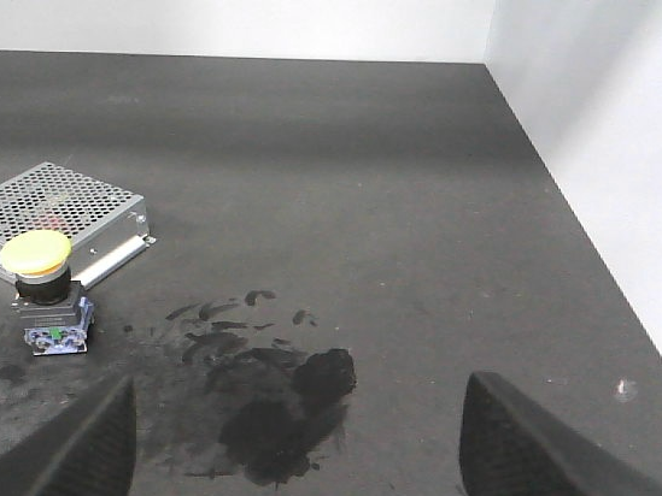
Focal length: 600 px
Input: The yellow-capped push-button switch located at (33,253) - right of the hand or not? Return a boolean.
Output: false
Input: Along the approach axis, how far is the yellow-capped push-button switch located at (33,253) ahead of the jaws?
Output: 0.223 m
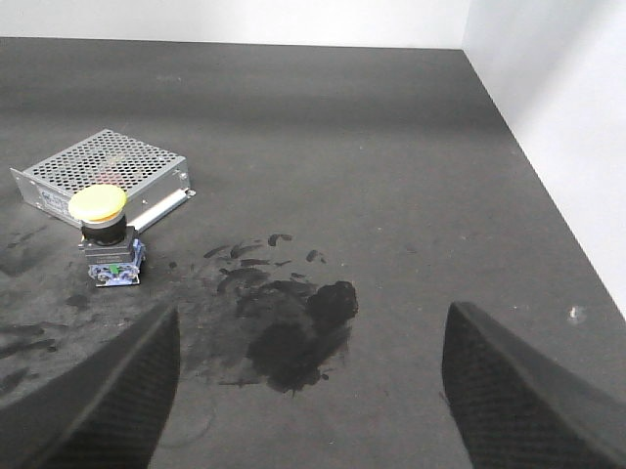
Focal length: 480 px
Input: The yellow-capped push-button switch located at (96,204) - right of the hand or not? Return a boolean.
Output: false
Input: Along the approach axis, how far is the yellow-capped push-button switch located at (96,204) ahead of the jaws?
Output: 0.221 m
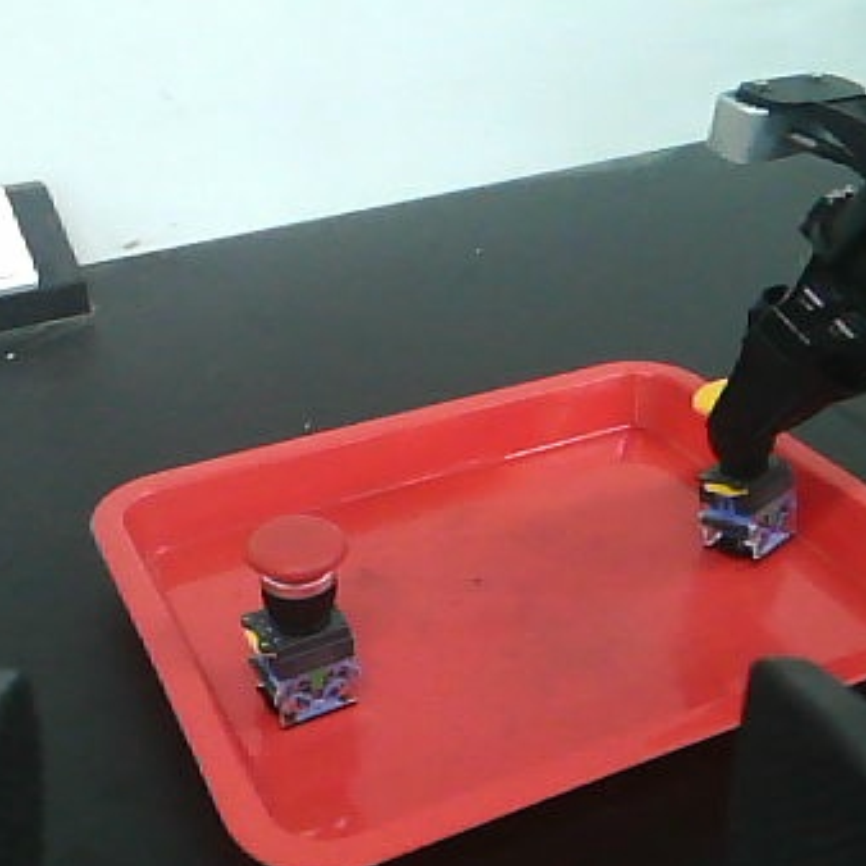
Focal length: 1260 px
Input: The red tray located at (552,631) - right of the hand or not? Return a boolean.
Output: true
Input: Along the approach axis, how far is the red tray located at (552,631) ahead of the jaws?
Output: 0.369 m
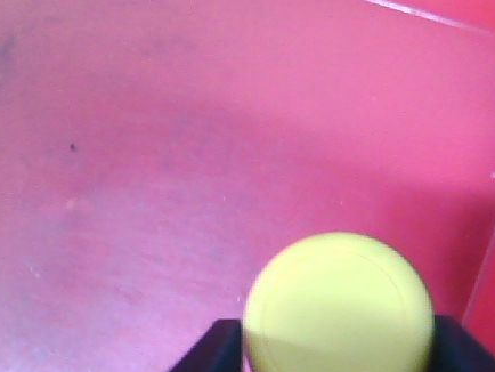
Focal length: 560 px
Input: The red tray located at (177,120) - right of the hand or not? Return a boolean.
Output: false
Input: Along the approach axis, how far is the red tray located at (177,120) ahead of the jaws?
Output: 0.114 m
